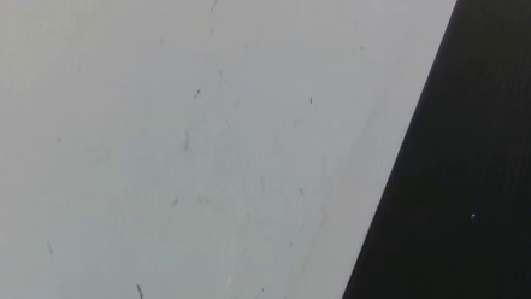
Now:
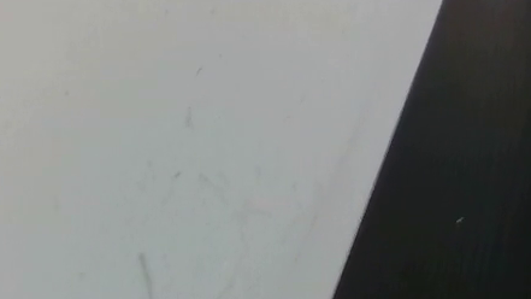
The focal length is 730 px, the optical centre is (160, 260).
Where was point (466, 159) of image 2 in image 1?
[480, 155]
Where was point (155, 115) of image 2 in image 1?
[148, 150]
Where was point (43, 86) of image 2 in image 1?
[31, 140]
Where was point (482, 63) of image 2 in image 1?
[499, 50]
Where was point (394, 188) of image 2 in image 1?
[406, 186]
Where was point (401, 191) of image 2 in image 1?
[413, 188]
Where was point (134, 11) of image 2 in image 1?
[123, 51]
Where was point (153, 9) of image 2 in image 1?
[143, 45]
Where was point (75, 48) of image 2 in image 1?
[62, 98]
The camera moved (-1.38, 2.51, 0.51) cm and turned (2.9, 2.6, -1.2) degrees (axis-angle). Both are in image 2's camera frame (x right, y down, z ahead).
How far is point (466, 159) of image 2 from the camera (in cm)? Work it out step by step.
In image 1: (480, 155)
Lens distortion: small
With the camera's turn undone = (480, 155) rotated by (-2.9, -2.6, 1.2) degrees = (441, 200)
Disparity in y = 200 - 159 = 41 px
Pixels from centre = 200 - 260 = -60 px
Depth = (focal length * move down - pixels from centre * move ahead) / disparity = (730 * 2.51 - (-60) * 0.51) / 41 = (1832.3 - (-30.6)) / 41 = 1862.9 / 41 = 45.4 cm
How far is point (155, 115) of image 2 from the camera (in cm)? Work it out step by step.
In image 1: (148, 150)
Lens distortion: small
With the camera's turn undone = (148, 150) rotated by (-2.9, -2.6, 1.2) degrees = (117, 187)
Disparity in y = 187 - 115 = 72 px
Pixels from centre = 187 - 260 = -73 px
Depth = (focal length * move down - pixels from centre * move ahead) / disparity = (730 * 2.51 - (-73) * 0.51) / 72 = (1832.3 - (-37.23)) / 72 = 1869.53 / 72 = 26.0 cm
